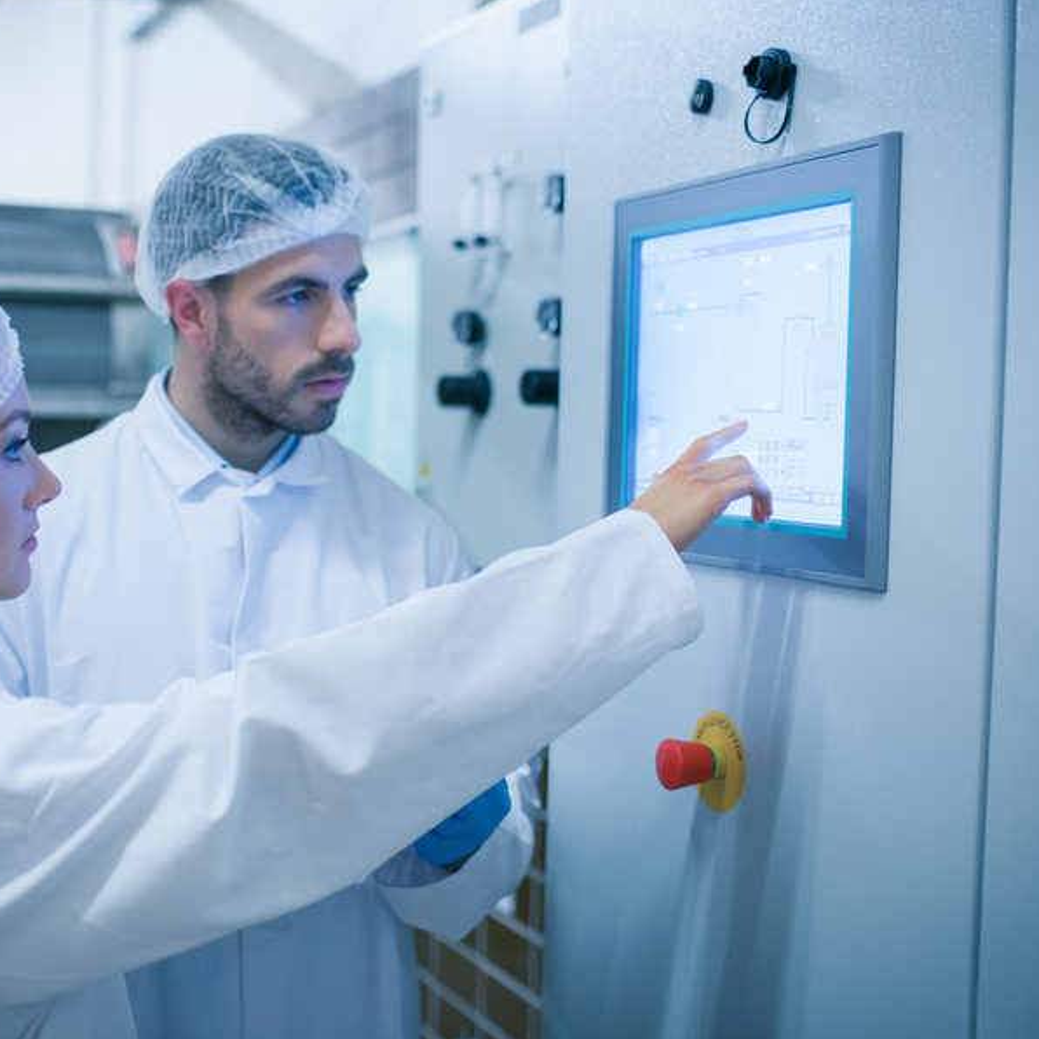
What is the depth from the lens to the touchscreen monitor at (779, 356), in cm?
87.6
